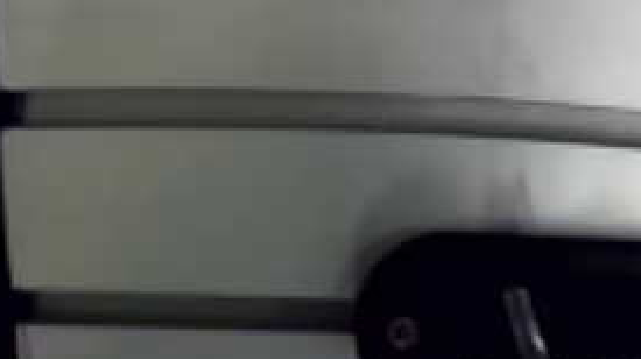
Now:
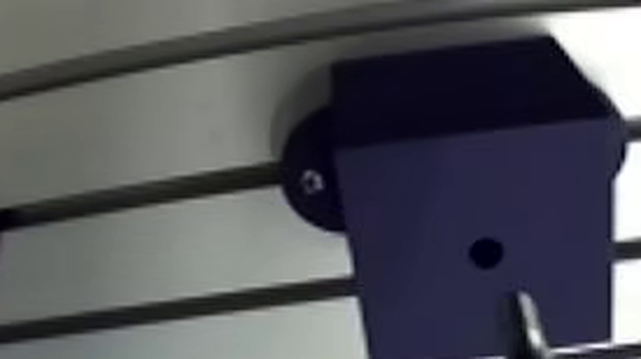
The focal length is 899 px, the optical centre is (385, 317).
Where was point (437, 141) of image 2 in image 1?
out of view
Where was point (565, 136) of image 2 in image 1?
out of view
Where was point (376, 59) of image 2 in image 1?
out of view
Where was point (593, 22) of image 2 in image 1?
out of view
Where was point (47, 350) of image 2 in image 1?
out of view
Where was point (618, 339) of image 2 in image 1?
out of view
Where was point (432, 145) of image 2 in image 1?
out of view
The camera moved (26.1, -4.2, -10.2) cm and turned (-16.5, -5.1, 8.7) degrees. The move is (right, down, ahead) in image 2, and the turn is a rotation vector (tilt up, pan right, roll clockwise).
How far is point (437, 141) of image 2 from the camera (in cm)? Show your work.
In image 1: out of view, so can't triangulate
Depth by eye ≈ 22.8 cm
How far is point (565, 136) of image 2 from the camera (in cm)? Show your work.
In image 1: out of view, so can't triangulate
Depth by eye ≈ 22.8 cm
